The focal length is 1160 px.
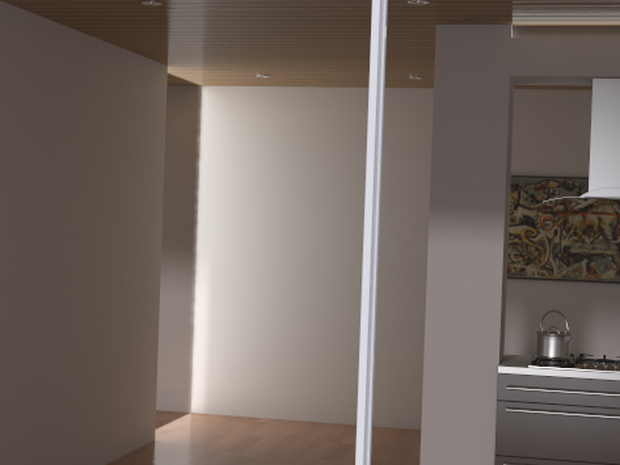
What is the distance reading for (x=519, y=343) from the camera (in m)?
9.00

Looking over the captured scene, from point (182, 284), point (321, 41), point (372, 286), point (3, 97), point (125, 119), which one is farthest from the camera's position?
point (182, 284)

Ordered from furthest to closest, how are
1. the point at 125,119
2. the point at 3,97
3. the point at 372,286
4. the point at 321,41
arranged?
the point at 125,119
the point at 321,41
the point at 3,97
the point at 372,286

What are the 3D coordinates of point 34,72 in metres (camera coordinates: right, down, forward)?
(-1.50, -0.87, 6.38)

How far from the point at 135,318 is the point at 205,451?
1043mm

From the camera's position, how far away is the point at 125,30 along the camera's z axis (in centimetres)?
682

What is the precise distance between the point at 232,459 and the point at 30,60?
3055mm

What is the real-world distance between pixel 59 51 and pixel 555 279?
13.9 ft

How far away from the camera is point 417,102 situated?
361 inches

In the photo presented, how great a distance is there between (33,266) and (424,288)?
12.0 ft

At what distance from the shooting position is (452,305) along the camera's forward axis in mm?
6183

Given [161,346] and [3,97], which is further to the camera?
[161,346]

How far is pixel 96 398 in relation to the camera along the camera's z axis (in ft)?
24.1

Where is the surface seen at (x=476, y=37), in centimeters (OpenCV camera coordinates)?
(88, -103, 615)

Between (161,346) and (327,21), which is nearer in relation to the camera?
(327,21)

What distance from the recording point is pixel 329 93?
30.6 feet

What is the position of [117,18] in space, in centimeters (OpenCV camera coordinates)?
(-106, -117, 641)

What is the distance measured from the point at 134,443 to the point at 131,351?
65 cm

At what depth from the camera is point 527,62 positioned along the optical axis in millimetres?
6087

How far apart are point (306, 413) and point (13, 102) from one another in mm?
4174

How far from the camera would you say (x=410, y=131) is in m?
9.19

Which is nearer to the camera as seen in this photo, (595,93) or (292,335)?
(595,93)

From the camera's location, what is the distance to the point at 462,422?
6174 mm
